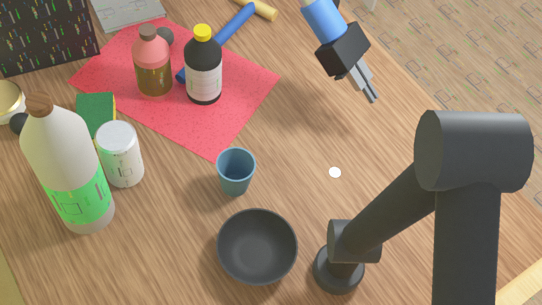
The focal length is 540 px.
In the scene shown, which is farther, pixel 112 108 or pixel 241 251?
pixel 112 108

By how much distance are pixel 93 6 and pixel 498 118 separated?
0.974 m

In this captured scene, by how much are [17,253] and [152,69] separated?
38.3 cm

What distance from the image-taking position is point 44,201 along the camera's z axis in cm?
92.3

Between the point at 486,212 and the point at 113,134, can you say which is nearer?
the point at 486,212

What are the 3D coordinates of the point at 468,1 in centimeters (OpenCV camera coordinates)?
(81.0, -61.9, 221.0)

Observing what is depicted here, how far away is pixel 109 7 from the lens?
115.6cm

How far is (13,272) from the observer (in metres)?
0.855

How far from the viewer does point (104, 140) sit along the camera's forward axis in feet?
2.805

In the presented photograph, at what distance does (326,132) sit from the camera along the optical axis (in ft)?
3.444

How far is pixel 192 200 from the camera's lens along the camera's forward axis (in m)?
0.948

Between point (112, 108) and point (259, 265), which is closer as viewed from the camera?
point (259, 265)

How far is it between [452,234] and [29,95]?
51.7 centimetres

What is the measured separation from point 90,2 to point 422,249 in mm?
857

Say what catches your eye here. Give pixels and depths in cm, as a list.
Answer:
- bottle [203, 66]: 95.7 cm
- bowl [256, 246]: 90.9 cm

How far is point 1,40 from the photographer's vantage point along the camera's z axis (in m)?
0.971

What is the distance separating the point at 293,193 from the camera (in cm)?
97.2

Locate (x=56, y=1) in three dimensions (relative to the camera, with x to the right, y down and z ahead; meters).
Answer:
(-0.379, -0.267, 0.951)
